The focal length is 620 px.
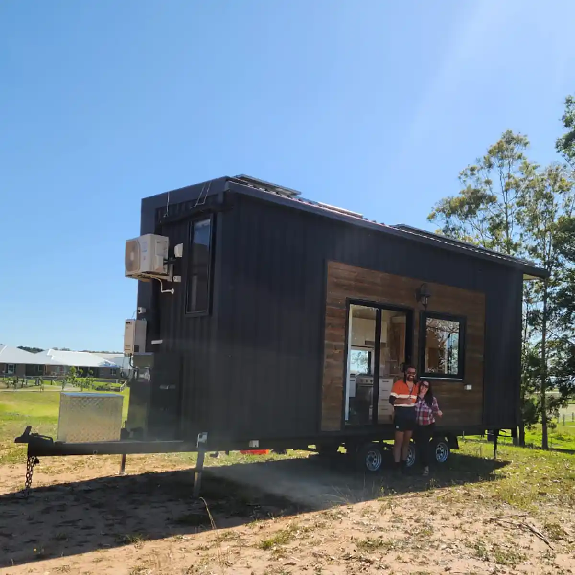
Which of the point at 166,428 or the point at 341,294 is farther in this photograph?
the point at 341,294

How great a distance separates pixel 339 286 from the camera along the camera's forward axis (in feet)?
26.8

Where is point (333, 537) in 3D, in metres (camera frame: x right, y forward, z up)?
(0.40, 5.43, -2.18)

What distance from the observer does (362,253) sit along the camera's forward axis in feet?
27.9

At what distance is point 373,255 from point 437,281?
157cm

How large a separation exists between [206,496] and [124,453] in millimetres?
1192

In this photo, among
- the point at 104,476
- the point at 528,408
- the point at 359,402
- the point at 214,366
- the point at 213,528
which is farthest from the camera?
the point at 528,408

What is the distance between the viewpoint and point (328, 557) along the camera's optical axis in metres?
4.88

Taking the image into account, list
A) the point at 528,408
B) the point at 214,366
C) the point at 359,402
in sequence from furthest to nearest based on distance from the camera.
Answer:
1. the point at 528,408
2. the point at 359,402
3. the point at 214,366

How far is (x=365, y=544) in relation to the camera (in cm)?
520

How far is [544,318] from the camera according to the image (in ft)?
76.7

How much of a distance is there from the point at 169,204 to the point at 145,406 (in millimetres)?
2513

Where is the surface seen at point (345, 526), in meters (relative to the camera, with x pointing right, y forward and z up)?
(0.54, 5.81, -2.23)

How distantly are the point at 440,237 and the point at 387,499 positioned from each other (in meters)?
4.52

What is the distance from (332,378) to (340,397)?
12.2 inches

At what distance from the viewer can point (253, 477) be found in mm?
8328

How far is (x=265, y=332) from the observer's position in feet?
23.8

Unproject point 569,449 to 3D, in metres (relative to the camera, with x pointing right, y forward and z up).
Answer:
(9.53, 21.03, -5.47)

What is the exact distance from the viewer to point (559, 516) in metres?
6.55

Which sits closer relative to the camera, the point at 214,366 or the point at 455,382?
the point at 214,366

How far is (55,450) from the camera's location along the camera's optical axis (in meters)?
5.87

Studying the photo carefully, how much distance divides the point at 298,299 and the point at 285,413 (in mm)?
1387

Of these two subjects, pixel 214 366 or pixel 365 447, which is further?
pixel 365 447
